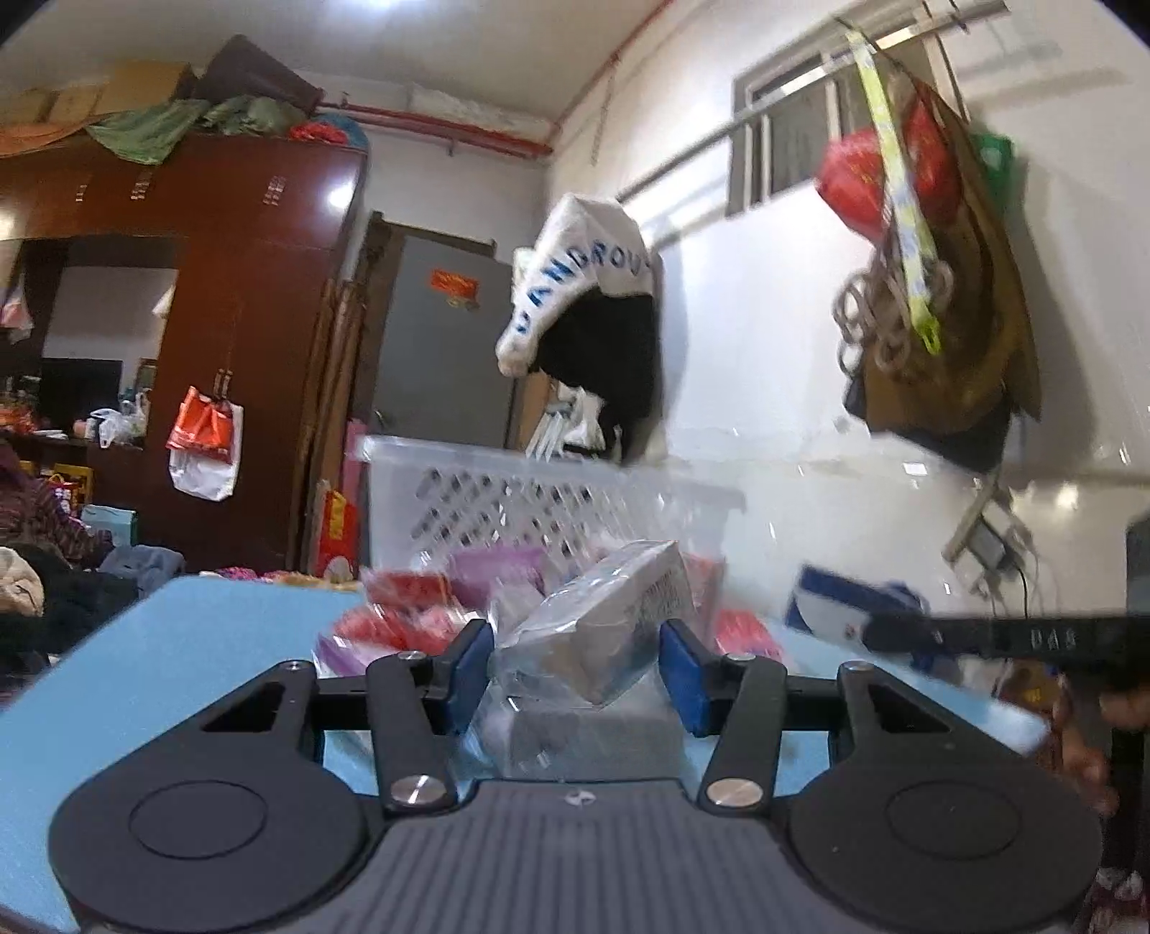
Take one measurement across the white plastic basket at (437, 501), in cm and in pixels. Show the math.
Actual size ≈ 25.8 cm
Edge pixels: (369, 502), (742, 494)
Size in pixels = √((742 − 369)² + (502 − 494)²) = 373 px
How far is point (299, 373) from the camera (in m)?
2.119
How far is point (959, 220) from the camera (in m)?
0.512
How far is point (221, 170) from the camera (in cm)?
176.5
